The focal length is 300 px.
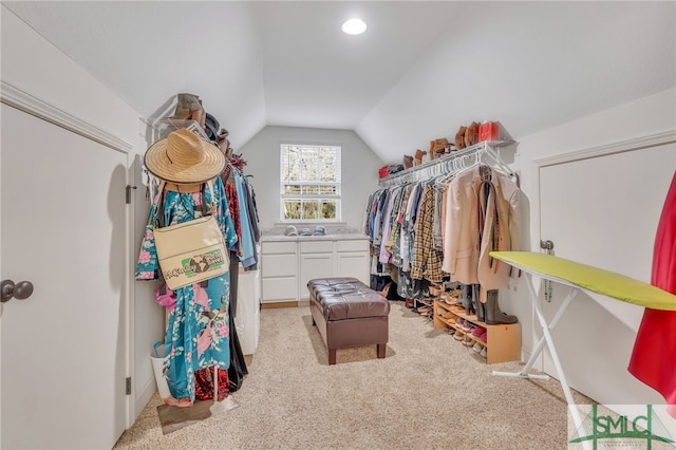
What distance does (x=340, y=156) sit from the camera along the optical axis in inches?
186

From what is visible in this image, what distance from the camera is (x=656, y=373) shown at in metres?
1.34

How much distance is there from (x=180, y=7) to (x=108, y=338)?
5.51ft

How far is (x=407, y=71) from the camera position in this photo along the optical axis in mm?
2771

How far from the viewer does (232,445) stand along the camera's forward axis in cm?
150

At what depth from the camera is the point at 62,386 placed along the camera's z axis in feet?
3.85

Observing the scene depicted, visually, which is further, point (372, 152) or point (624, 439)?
point (372, 152)

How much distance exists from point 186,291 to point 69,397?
65 cm

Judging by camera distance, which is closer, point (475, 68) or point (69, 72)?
point (69, 72)

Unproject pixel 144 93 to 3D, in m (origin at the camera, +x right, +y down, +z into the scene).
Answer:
(-1.10, -0.74, 1.67)

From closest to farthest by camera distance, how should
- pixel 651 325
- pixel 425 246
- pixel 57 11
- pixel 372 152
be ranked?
pixel 57 11 < pixel 651 325 < pixel 425 246 < pixel 372 152

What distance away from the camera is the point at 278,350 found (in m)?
2.61

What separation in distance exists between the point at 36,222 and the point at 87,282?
1.25 feet

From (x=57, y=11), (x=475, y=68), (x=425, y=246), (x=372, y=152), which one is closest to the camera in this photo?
(x=57, y=11)

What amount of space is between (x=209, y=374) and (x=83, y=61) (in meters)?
1.84

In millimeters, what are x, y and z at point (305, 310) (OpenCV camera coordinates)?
(-419, 1106, 3840)

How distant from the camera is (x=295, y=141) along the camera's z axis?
179 inches

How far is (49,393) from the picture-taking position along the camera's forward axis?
3.63 ft

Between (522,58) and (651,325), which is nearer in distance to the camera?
(651,325)

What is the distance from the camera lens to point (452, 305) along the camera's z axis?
2.88 metres

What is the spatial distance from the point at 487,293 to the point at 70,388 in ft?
8.49

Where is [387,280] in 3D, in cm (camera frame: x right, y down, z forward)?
(71, 80, 427)

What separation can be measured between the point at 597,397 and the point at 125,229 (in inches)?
116
